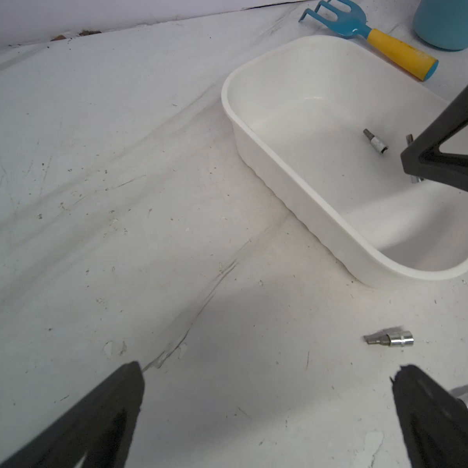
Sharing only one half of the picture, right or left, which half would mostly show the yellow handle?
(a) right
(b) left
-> a
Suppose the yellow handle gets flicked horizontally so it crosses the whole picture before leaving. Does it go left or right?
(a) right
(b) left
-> b
